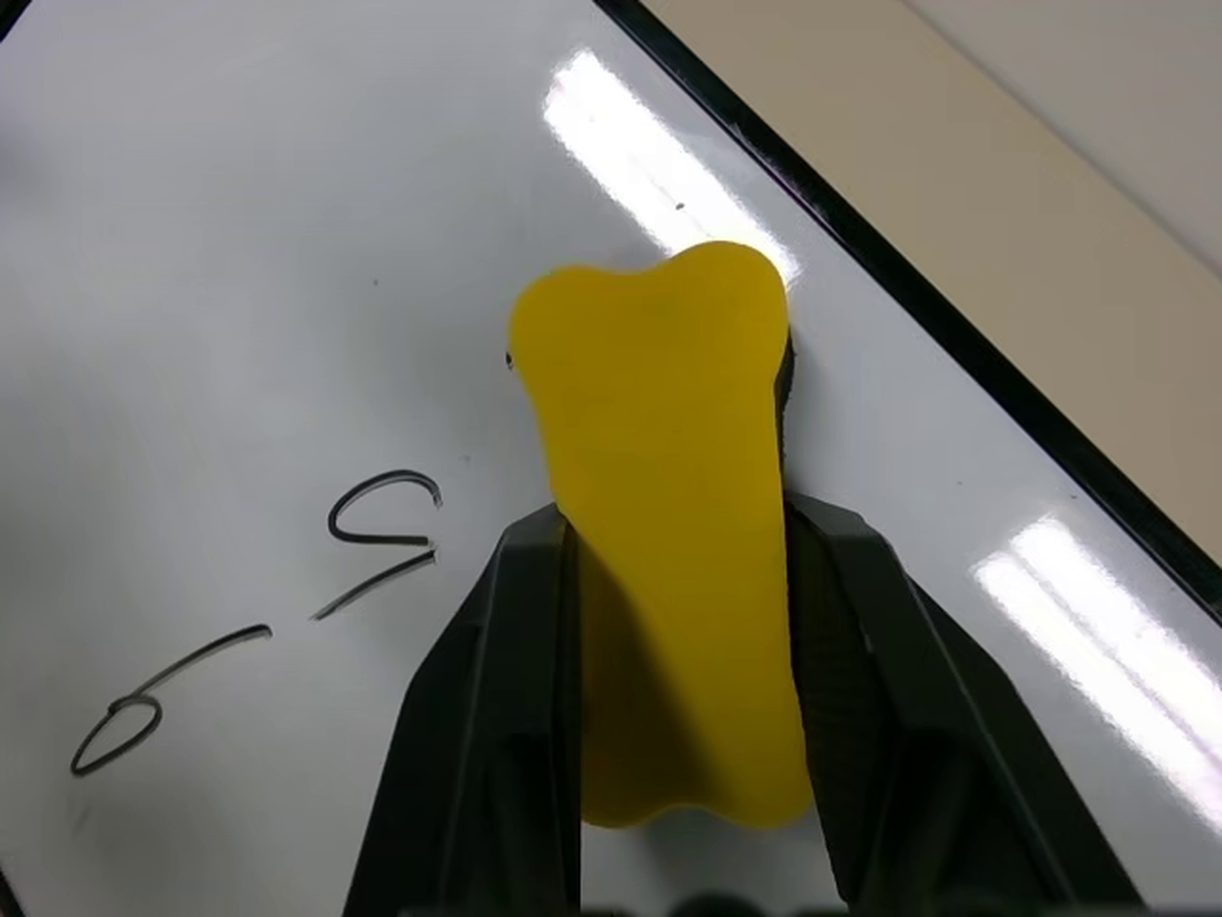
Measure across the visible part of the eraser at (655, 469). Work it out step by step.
Physical size ≈ 6.4 cm
Endpoints: (645, 269), (673, 809)
Apparent size = √((673 − 645)² + (809 − 269)²) = 541 px
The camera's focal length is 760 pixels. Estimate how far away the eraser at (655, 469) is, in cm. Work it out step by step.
Distance from the camera = focal length × physical size / apparent size = 760 × 6.4 / 541 = 9.0 cm
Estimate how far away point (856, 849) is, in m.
0.070
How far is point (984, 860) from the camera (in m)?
0.060
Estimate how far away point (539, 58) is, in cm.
12.0
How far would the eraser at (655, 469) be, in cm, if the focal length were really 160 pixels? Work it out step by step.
Distance from the camera = focal length × physical size / apparent size = 160 × 6.4 / 541 = 1.9 cm
